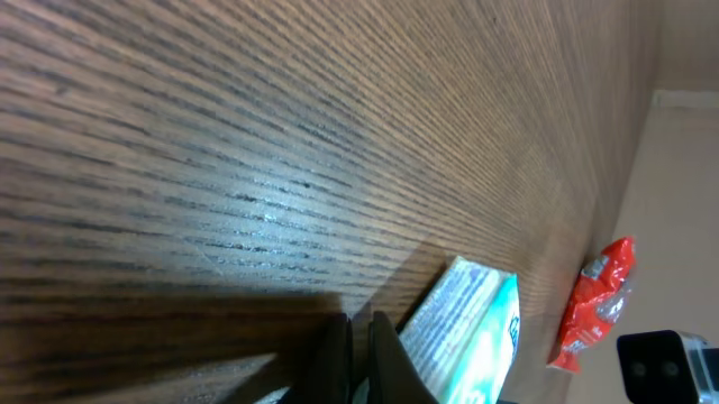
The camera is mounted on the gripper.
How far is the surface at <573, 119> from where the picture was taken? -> 244 millimeters
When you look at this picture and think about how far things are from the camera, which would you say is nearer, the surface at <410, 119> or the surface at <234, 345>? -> The surface at <234, 345>
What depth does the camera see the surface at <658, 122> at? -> 593 millimeters
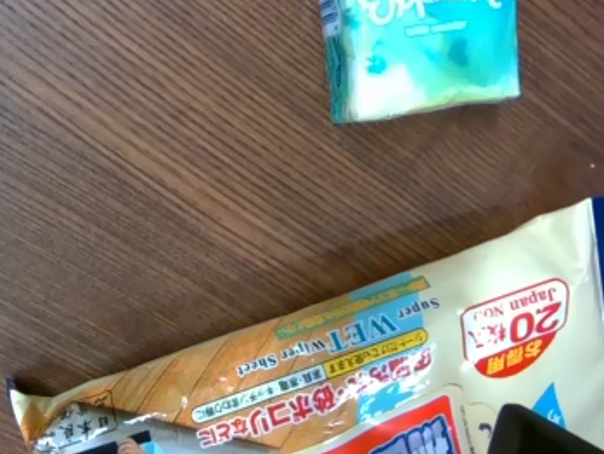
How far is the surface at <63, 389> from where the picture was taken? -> 193 millimeters
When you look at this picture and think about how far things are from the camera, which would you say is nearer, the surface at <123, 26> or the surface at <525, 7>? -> The surface at <123, 26>
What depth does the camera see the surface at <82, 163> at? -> 179 millimeters
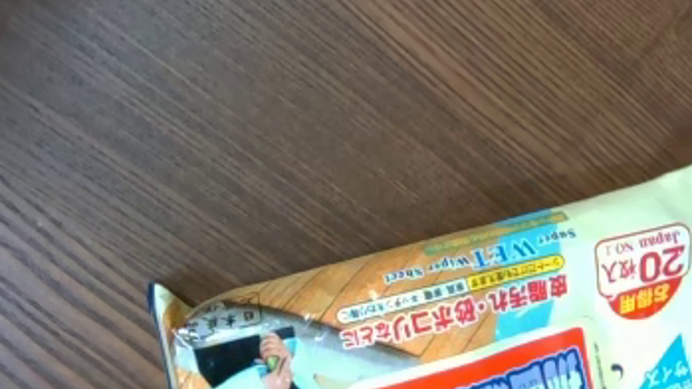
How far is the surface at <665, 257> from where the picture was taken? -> 225 millimeters
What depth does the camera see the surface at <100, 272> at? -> 236 millimeters
